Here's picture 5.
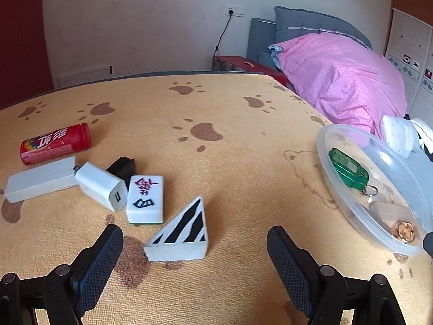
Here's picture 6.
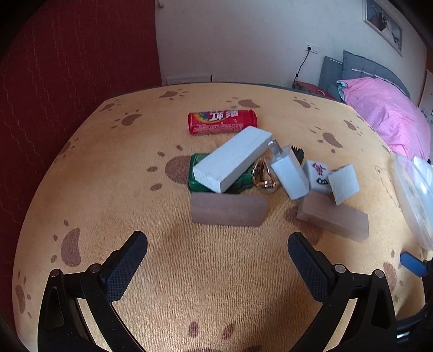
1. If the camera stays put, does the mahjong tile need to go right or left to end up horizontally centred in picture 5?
right
